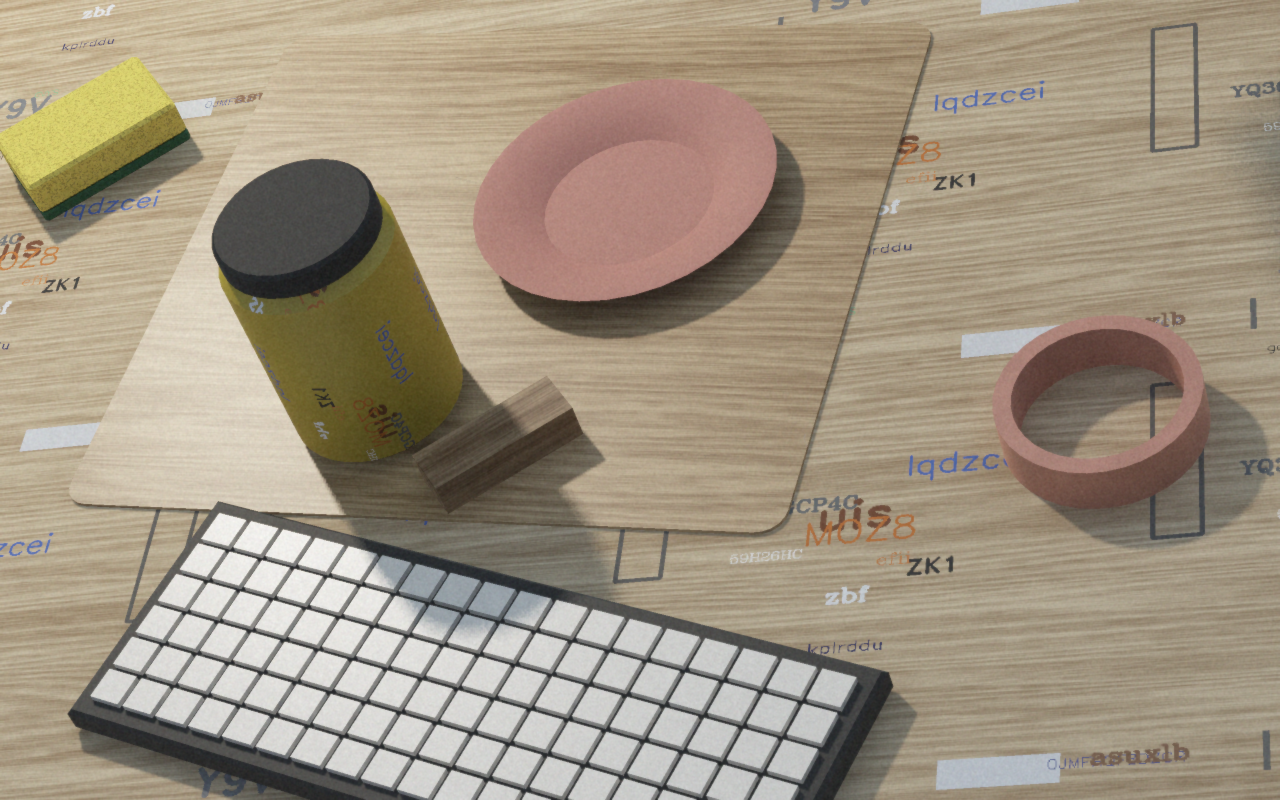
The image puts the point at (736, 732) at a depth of 4.1 ft.
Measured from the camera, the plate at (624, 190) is 5.0 ft away.
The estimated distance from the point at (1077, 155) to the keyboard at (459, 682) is 1.3 ft.
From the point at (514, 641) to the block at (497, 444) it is 0.4 ft.
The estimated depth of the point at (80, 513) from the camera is 4.8 ft.
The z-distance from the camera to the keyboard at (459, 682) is 4.3 ft.
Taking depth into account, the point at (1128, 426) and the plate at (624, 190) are 1.0 ft apart.
